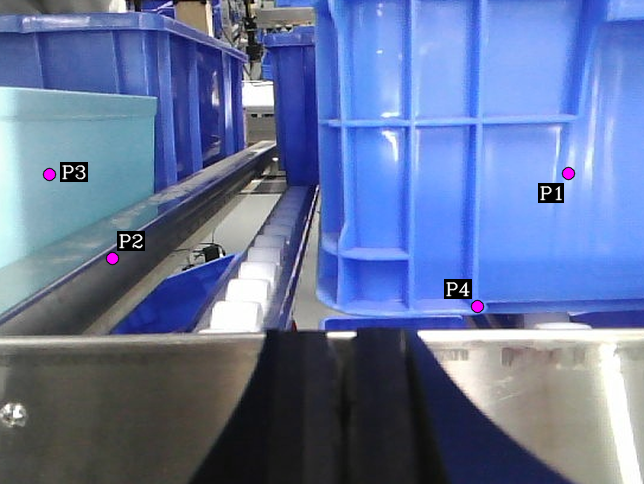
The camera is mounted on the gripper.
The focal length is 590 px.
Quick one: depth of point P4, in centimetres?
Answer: 25.6 centimeters
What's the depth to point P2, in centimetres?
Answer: 34.8 centimeters
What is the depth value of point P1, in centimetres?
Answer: 23.9 centimeters
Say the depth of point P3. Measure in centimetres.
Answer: 33.7 centimeters
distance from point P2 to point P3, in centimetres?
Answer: 5.8 centimeters
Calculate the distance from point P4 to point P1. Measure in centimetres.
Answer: 6.8 centimeters
